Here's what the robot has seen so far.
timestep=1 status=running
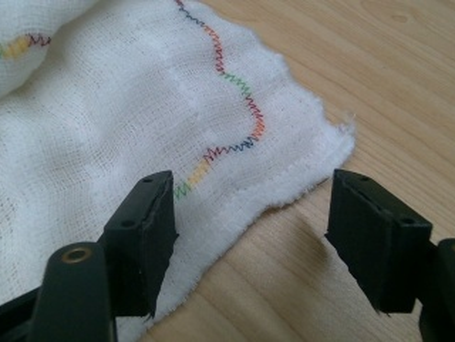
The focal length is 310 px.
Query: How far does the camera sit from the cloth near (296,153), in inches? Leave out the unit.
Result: 5.0
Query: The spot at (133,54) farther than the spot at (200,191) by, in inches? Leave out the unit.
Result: 0.9
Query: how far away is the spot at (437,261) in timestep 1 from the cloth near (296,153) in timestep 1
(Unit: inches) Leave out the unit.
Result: 2.8
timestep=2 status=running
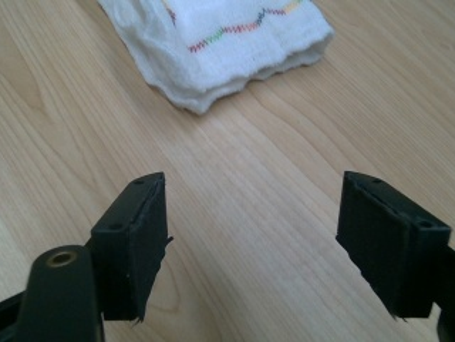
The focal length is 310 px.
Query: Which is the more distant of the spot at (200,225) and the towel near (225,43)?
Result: towel near (225,43)
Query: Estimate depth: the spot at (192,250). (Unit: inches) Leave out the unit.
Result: 5.7
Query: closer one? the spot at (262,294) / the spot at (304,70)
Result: spot at (262,294)
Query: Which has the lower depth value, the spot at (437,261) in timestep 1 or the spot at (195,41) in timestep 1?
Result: spot at (437,261) in timestep 1
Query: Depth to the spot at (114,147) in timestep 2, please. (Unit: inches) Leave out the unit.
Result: 6.2
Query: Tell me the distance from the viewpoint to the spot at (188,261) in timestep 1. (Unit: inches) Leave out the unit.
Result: 4.1
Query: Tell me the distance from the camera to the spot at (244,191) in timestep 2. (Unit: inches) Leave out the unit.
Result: 6.5
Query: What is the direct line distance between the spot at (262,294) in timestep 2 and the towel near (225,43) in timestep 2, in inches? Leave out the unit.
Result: 5.6
